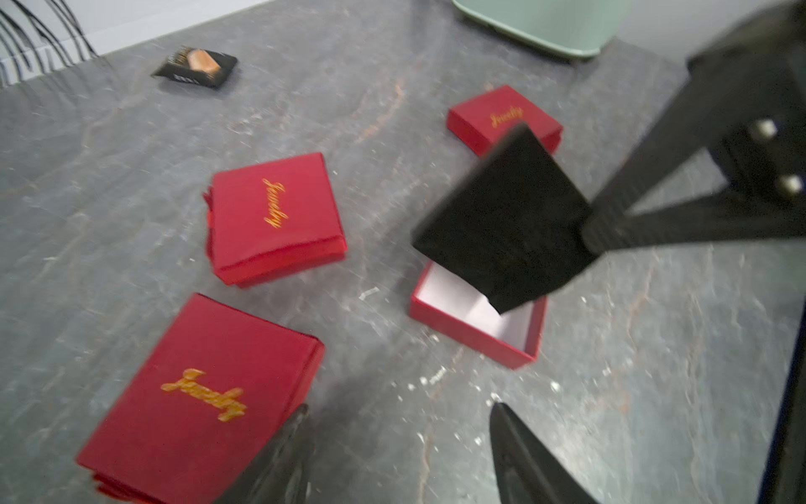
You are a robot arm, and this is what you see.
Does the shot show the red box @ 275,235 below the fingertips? no
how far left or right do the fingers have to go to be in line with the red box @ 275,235 left: 0.085 meters
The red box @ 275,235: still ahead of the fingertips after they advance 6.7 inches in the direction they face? no
